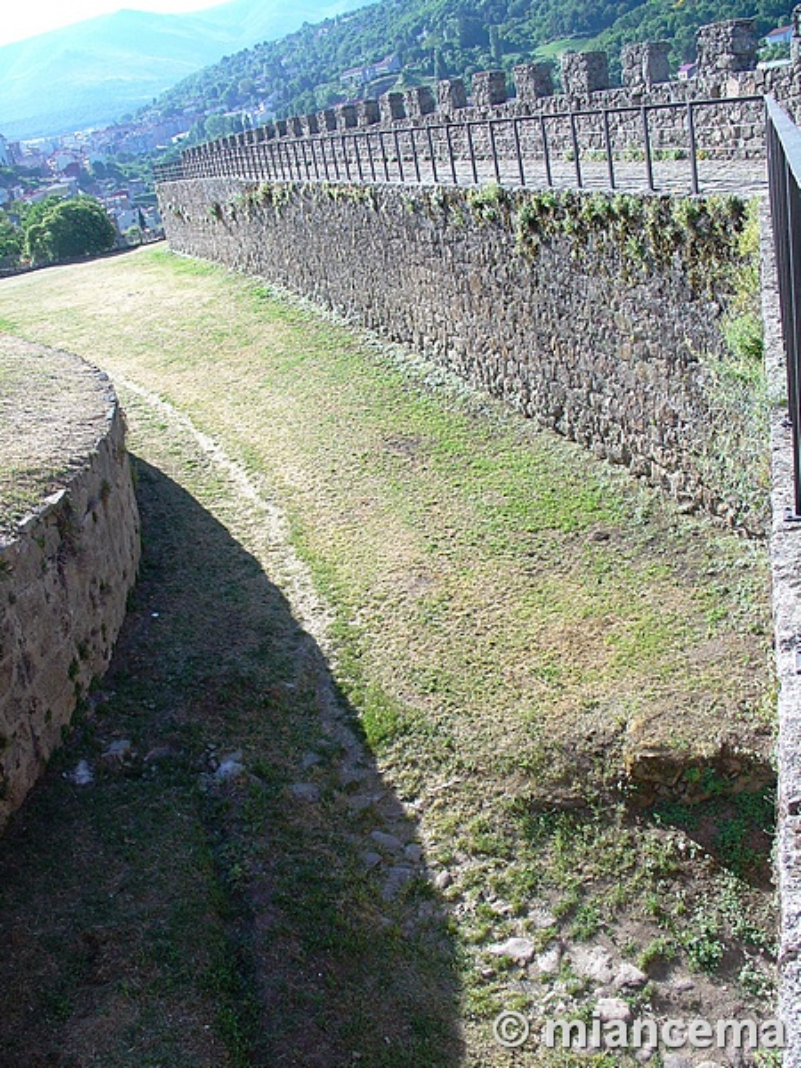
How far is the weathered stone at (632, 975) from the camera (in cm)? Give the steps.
Edges: (613, 978), (647, 978)
Real size ≈ 20.1 cm
Apparent size = 647 − 613 = 34 px
Focal length ≈ 1120 px
Distance = focal length × real size ÷ apparent size = 1120 × 20.1 ÷ 34 = 662.1 cm
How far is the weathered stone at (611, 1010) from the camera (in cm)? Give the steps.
Edges: (595, 1009), (630, 1009)
Real size ≈ 19.8 cm
Apparent size = 630 − 595 = 35 px
Distance = focal length × real size ÷ apparent size = 1120 × 19.8 ÷ 35 = 633.6 cm
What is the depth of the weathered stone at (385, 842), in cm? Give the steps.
Edges: (370, 836), (403, 846)
Real size ≈ 23.4 cm
Apparent size = √((403 − 370)² + (846 − 836)²) = 34 px
Distance = focal length × real size ÷ apparent size = 1120 × 23.4 ÷ 34 = 770.8 cm
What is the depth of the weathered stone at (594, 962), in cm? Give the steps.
Edges: (571, 964), (613, 964)
Real size ≈ 25.0 cm
Apparent size = 613 − 571 = 42 px
Distance = focal length × real size ÷ apparent size = 1120 × 25.0 ÷ 42 = 666.7 cm
